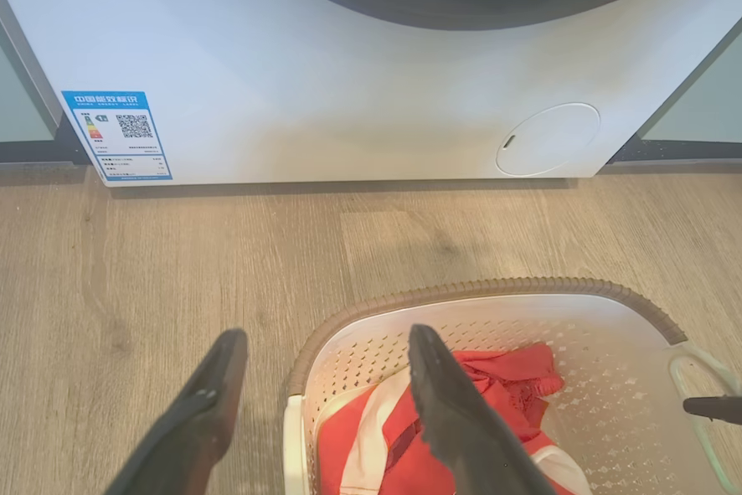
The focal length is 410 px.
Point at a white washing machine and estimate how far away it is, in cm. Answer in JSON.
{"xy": [348, 82], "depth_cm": 35.0}
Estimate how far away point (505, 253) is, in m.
0.494
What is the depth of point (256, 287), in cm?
43.4
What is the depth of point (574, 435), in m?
0.372
